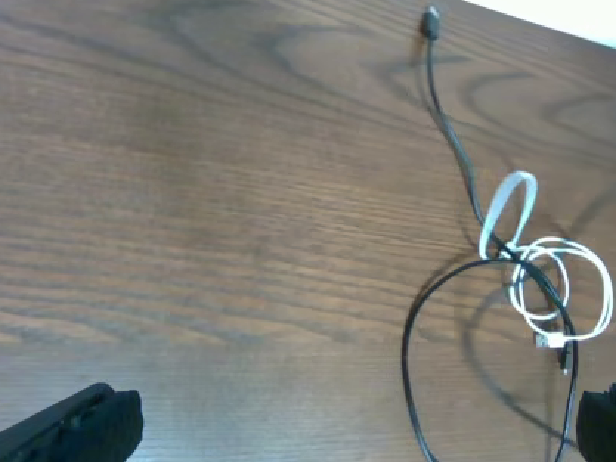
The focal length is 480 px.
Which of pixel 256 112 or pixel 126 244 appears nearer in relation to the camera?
pixel 126 244

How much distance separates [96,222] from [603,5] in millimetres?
536

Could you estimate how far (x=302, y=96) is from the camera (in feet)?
1.395

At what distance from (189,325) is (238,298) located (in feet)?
0.134

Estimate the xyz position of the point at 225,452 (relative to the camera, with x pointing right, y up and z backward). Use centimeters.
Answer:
(-6.1, -16.6, -36.3)

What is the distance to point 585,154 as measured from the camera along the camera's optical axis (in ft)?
1.677

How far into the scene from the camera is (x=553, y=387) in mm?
452

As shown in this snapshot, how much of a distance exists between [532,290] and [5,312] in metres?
0.445

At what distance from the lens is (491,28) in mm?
499

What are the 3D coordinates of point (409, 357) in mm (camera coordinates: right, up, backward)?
(91, -112, -415)

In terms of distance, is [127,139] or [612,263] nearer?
[127,139]

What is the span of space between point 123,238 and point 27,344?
3.65 inches

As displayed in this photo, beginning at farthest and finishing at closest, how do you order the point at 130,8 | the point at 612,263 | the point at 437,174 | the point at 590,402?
the point at 612,263 > the point at 437,174 > the point at 130,8 > the point at 590,402

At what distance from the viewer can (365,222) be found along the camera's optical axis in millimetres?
423

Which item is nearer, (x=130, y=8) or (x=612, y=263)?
(x=130, y=8)

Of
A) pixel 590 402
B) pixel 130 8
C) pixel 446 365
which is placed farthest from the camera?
pixel 446 365

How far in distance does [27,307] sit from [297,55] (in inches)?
11.32

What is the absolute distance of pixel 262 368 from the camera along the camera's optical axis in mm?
380

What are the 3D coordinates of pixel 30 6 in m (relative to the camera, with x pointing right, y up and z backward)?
(-0.200, 0.163, -0.376)

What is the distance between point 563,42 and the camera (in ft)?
1.729

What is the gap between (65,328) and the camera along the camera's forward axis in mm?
349

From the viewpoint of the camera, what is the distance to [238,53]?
0.415 m
